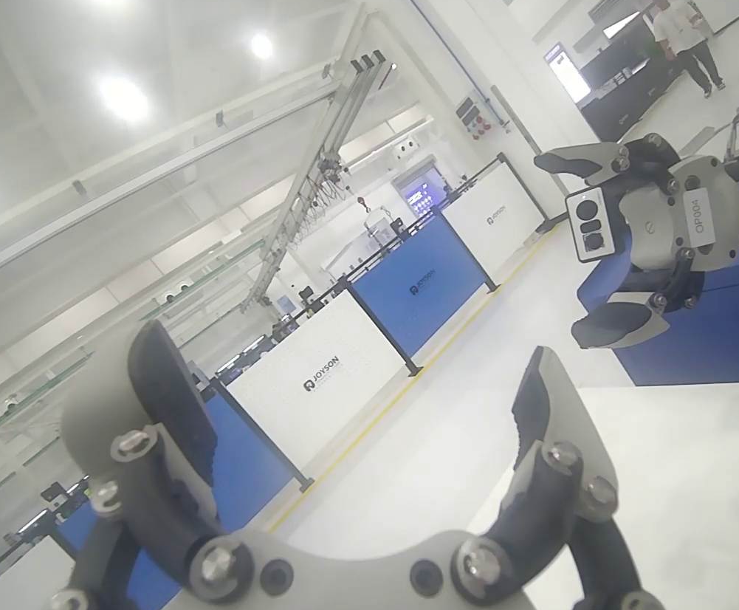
- the spot at pixel (671, 91) camera range: 3.61 metres
- camera-to-spot at pixel (664, 224) distance: 0.23 metres
- distance from camera to the spot at pixel (483, 187): 3.54 metres
- direct distance the spot at pixel (671, 91)–the spot at pixel (664, 224): 4.84 metres
- shallower of the spot at pixel (738, 556) and the spot at pixel (279, 475): the spot at pixel (738, 556)
- the spot at pixel (51, 315) camera distance: 3.30 metres
- camera depth of the spot at pixel (400, 176): 4.53 metres
